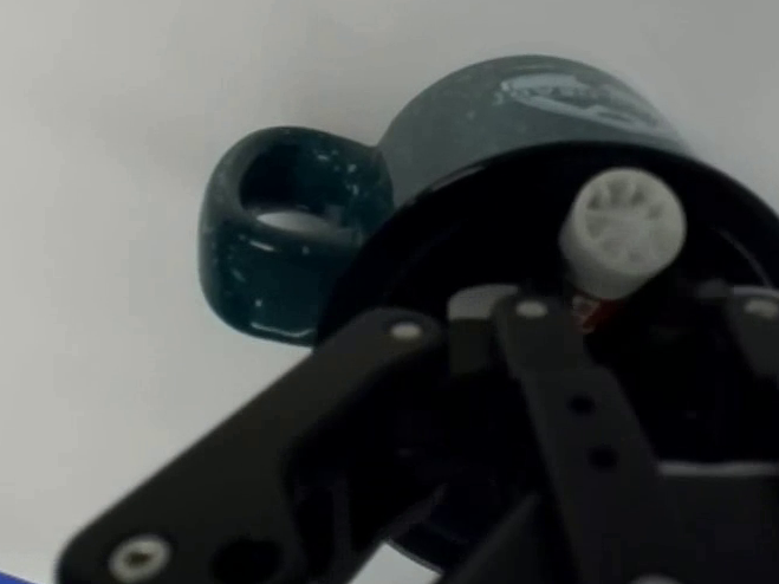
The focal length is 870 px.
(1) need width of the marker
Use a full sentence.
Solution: From the image, the width of the marker is estimated at 23 mm.
